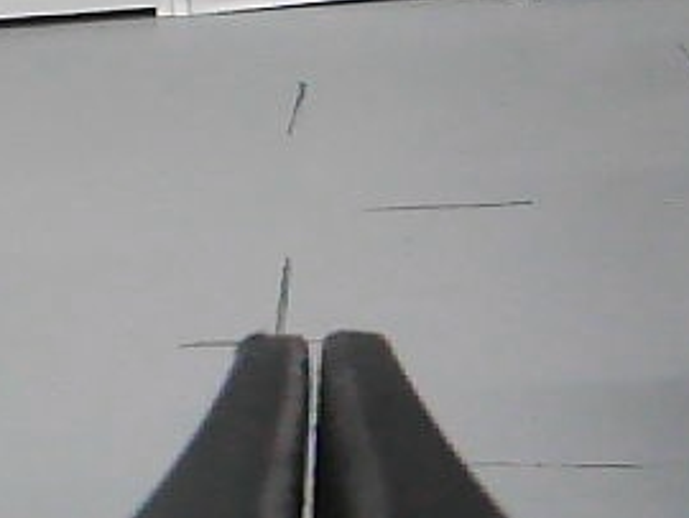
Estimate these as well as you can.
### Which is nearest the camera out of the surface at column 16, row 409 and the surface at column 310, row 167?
The surface at column 16, row 409

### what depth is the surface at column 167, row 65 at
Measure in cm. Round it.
301 cm

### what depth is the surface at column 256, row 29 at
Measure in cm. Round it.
309 cm

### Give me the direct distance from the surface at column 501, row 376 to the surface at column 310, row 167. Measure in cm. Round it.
78 cm

